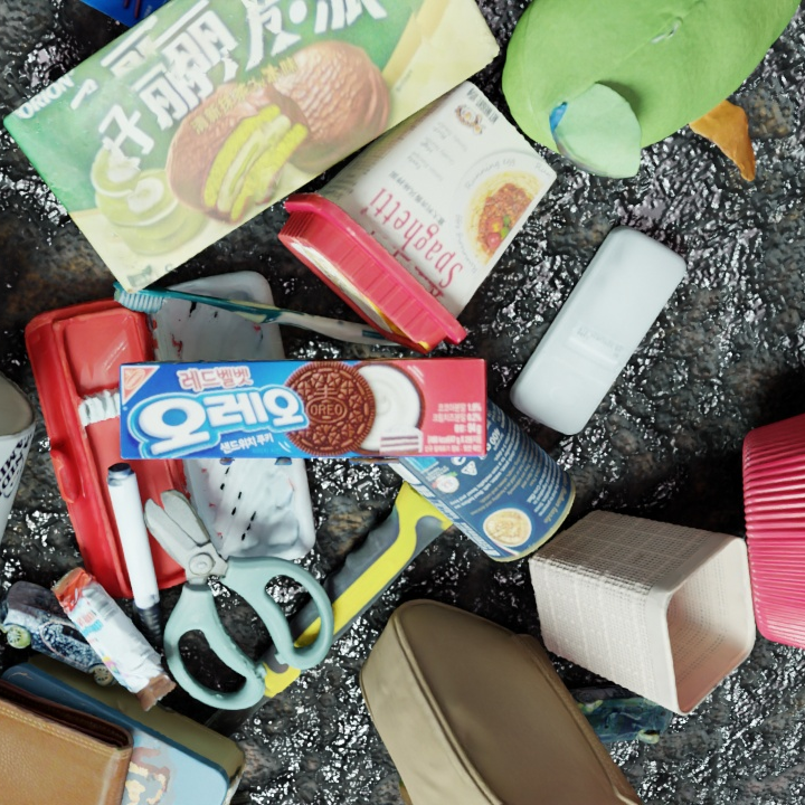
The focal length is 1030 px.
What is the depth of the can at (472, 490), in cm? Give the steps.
Opposite edges: (407, 457), (512, 561)
True size across the line of sight ≈ 9.4 cm
Apparent size = √((512 - 407)² + (561 - 457)²) = 148 px
Depth = focal length · true size / apparent size = 1030 · 9.4 / 148 = 65.4 cm
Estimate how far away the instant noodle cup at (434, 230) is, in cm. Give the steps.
Opposite edges: (513, 125), (341, 299)
True size across the line of sight ≈ 13.9 cm
Apparent size = √((513 - 341)² + (299 - 125)²) = 245 px
Depth = focal length · true size / apparent size = 1030 · 13.9 / 245 = 58.4 cm
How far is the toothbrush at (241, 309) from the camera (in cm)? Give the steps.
Opposite edges: (114, 294), (381, 334)
True size across the line of sight ≈ 16.5 cm
Apparent size = √((381 - 114)² + (334 - 294)²) = 270 px
Depth = focal length · true size / apparent size = 1030 · 16.5 / 270 = 62.9 cm
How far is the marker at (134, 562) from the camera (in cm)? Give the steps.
Opposite edges: (117, 462), (157, 642)
True size across the line of sight ≈ 11.7 cm
Apparent size = √((157 - 117)² + (642 - 462)²) = 184 px
Depth = focal length · true size / apparent size = 1030 · 11.7 / 184 = 65.5 cm
